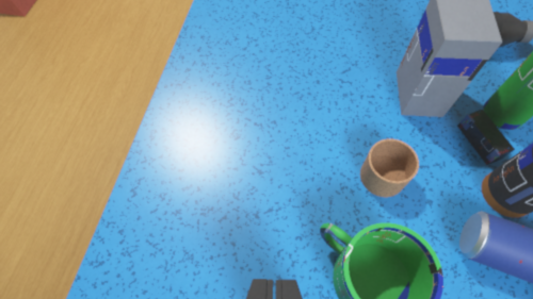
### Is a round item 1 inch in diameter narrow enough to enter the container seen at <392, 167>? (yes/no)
yes

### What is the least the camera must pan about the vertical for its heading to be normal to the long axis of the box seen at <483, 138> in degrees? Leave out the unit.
69

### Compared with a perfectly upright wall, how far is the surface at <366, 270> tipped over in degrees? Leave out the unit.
90

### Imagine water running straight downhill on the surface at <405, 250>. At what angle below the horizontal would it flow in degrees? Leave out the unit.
89

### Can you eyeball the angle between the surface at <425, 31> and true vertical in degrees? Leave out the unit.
0

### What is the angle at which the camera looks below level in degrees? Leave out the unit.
62

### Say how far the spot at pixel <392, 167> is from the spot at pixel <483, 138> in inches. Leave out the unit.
5

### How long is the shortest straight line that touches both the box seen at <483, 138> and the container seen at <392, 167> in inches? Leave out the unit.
4

